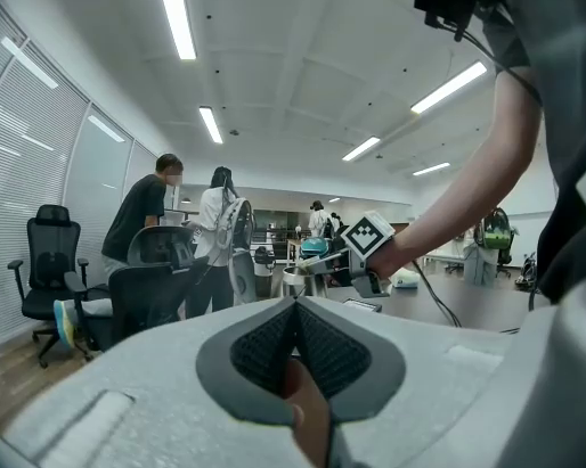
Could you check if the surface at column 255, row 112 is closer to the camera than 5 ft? no
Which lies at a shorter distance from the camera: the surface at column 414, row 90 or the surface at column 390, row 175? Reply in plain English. The surface at column 414, row 90 is the nearer one.
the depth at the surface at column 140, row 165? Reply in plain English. Roughly 8 ft.
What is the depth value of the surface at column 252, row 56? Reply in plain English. Around 6 ft.
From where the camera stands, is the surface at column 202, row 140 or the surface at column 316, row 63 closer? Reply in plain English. Looks like the surface at column 316, row 63.
